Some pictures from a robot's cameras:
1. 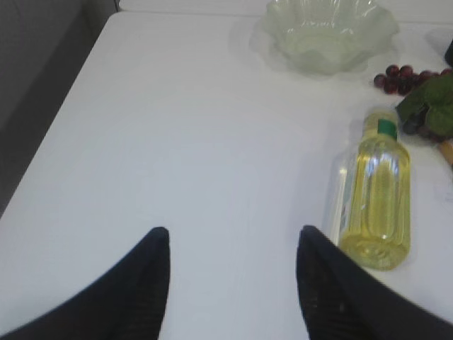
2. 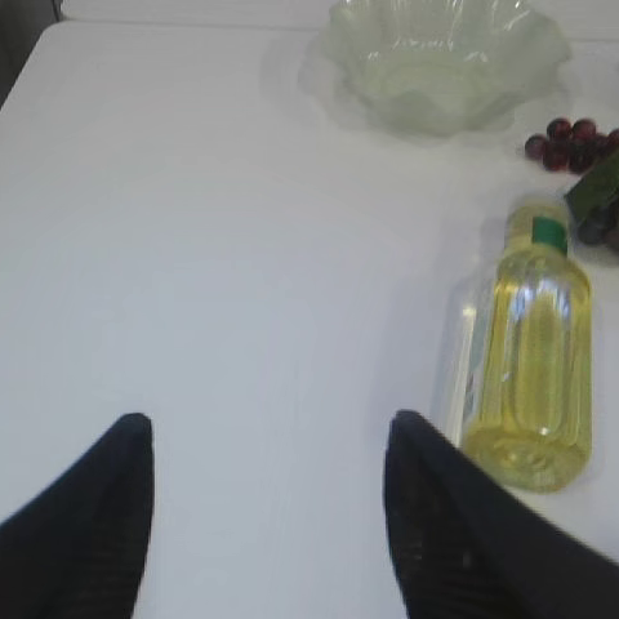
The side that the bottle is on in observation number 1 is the right.
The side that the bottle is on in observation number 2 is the right.
